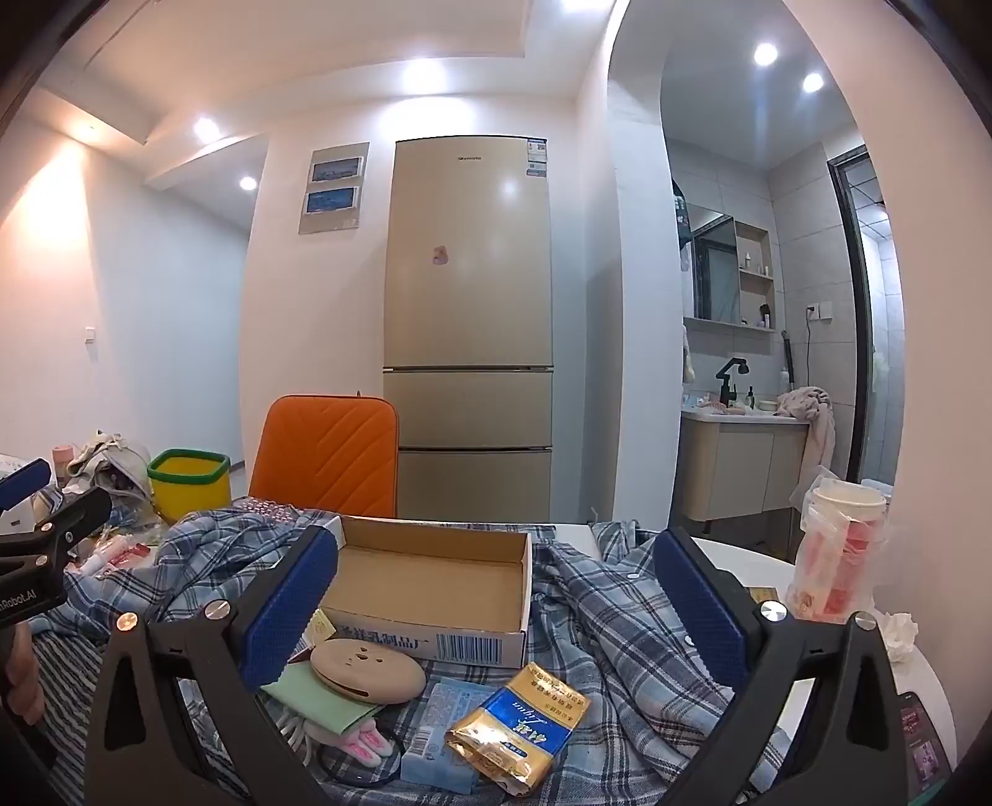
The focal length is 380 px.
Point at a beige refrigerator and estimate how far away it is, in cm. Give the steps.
Location: (470, 367)
Opposite edges: (385, 329), (551, 329)
Size in pixels = 551 − 385 = 166 px
True size ≈ 50.5 cm
Depth = focal length × true size ÷ size in pixels = 380 × 50.5 ÷ 166 = 115.6 cm
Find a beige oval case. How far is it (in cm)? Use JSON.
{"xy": [359, 670], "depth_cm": 19.6}
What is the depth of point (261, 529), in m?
0.428
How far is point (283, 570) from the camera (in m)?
0.076
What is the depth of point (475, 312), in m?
1.110
